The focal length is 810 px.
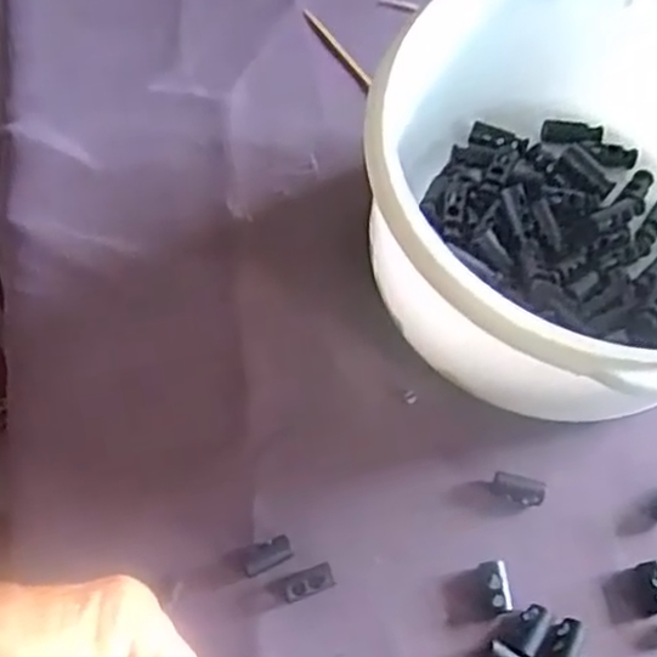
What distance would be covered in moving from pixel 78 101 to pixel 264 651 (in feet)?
0.780

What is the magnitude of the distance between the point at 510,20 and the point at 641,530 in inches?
7.78

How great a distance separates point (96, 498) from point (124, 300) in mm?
81

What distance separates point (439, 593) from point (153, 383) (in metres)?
0.131

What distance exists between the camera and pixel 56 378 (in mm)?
301

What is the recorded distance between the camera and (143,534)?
27.8 cm

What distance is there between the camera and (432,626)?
0.898 ft

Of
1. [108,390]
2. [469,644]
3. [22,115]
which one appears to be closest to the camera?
[469,644]

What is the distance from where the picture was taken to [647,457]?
30.9 cm

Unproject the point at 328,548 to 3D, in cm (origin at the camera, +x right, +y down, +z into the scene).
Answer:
(0.0, 7.9, 28.0)

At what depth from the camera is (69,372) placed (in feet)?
0.996

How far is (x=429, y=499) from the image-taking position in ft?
0.969

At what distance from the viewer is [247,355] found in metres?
0.311

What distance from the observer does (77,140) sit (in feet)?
1.127

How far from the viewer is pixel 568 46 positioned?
0.345 meters

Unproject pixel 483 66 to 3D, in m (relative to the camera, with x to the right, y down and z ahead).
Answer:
(0.060, -0.101, 0.350)

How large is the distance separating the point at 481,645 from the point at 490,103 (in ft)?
0.724

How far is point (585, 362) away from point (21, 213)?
22.2cm

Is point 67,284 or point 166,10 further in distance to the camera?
point 166,10

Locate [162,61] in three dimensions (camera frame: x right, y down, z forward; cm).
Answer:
(-7.4, -11.3, 37.1)

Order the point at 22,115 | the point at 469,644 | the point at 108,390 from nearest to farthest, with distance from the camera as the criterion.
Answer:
the point at 469,644 → the point at 108,390 → the point at 22,115
